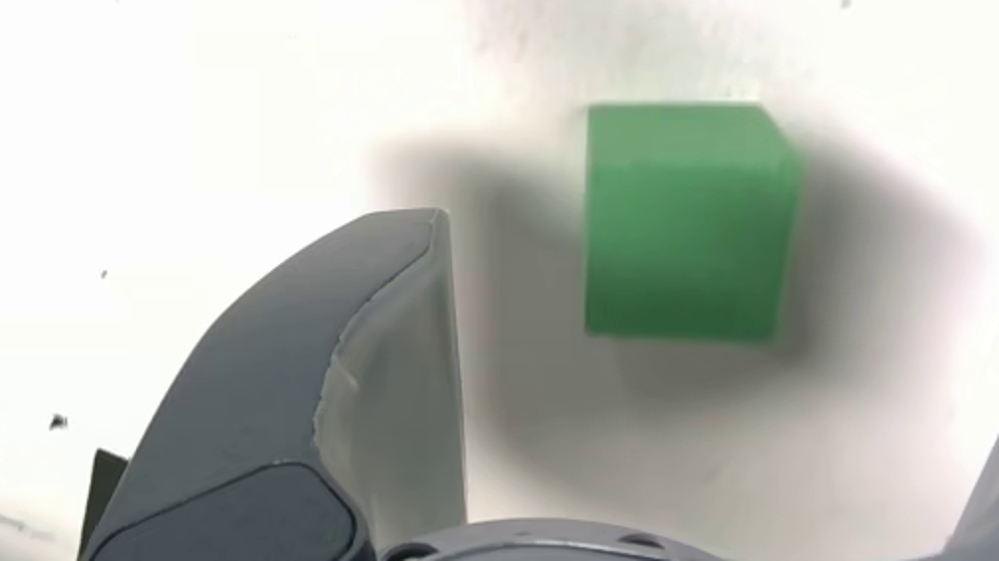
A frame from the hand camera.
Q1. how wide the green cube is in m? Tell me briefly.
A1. I'd say 0.040 m.

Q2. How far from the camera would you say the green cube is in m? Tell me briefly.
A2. Somewhere near 0.153 m.

